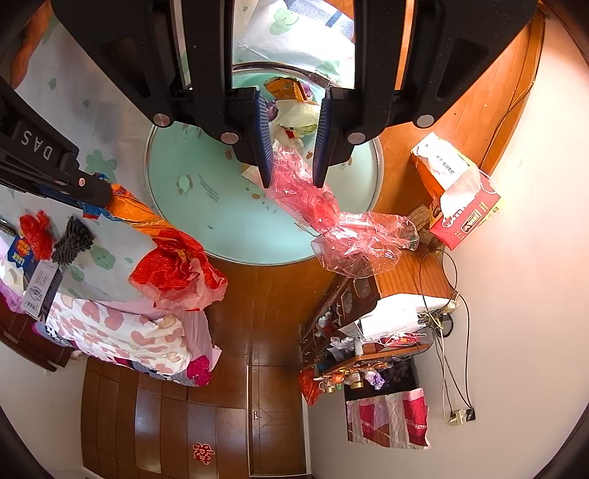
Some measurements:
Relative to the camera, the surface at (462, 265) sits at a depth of 36.2 inches.
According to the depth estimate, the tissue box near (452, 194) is 25.7 inches from the camera.
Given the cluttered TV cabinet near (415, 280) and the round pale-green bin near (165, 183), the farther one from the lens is the cluttered TV cabinet.
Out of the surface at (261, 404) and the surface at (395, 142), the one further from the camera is the surface at (261, 404).
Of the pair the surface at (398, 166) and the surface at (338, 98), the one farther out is the surface at (398, 166).
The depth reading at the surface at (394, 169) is 33.4 inches.
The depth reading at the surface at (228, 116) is 2.7 inches.
